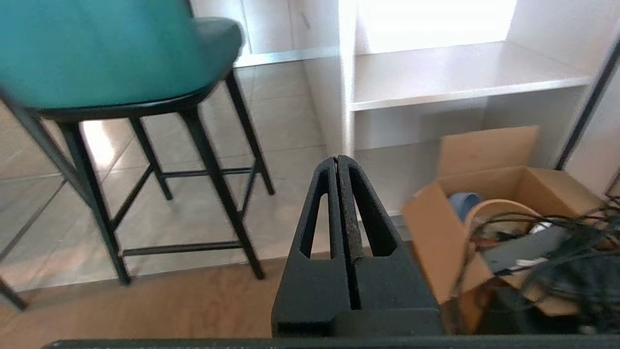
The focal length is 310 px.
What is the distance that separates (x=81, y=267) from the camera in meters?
0.93

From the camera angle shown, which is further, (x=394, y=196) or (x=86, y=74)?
(x=394, y=196)

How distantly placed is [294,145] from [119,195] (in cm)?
72.3

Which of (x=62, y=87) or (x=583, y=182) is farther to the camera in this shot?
(x=583, y=182)

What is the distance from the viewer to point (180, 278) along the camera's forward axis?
0.87m

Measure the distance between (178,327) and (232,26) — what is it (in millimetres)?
736

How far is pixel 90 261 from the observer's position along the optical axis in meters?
0.94

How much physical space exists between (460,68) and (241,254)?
77.2 centimetres

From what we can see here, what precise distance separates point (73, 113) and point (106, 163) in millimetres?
976

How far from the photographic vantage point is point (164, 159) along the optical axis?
1.36 meters

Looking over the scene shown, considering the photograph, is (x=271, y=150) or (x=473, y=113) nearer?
(x=473, y=113)

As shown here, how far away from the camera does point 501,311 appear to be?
1.574 ft

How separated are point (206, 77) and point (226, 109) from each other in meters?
1.20

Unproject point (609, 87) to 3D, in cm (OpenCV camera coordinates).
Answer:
(62.2, -18.4, 63.3)

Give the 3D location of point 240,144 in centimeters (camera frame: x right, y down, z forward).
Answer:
(-32.3, -14.3, 141.3)

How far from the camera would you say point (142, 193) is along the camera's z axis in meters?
1.19

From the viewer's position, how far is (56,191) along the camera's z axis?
3.859 feet

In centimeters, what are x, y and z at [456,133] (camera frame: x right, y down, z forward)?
(49.8, -14.8, 105.9)

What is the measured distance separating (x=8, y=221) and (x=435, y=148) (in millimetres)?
1548

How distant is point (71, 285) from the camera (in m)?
0.88

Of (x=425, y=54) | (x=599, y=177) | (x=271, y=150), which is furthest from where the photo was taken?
(x=271, y=150)

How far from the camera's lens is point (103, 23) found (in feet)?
1.39

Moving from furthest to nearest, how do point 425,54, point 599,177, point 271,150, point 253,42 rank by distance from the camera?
point 253,42 > point 271,150 > point 425,54 > point 599,177
